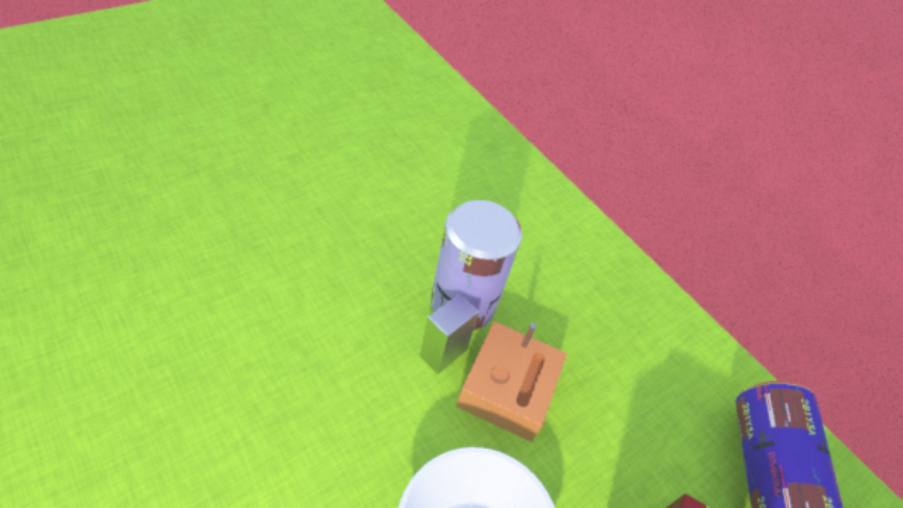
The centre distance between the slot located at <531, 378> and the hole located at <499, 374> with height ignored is 3 cm.
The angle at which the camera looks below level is 51°.
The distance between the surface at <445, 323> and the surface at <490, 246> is 8 cm.
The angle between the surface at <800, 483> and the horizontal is 23°.
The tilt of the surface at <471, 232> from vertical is 90°.
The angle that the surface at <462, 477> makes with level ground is 54°.
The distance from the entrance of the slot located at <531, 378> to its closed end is 1 cm.
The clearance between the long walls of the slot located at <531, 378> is 1 cm.
